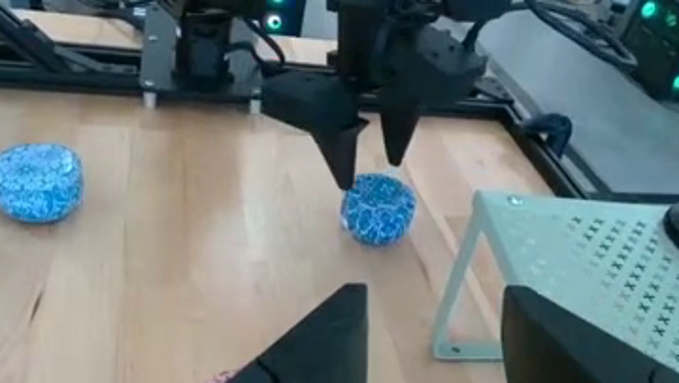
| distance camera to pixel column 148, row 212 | 20.1 inches. |
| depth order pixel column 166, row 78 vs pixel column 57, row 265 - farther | Pixel column 166, row 78. |
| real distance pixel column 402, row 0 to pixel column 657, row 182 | 96.4 inches. |
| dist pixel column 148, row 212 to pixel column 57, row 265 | 3.3 inches. |
